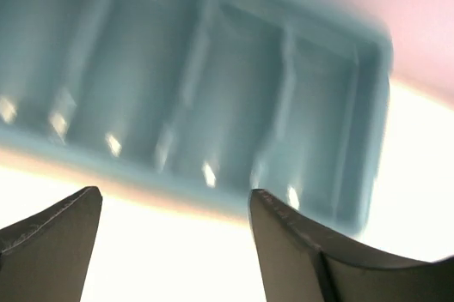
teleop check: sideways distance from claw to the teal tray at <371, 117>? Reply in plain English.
Should be 23.8 centimeters to the right.
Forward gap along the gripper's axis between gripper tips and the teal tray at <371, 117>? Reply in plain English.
Around 22.7 centimeters forward.
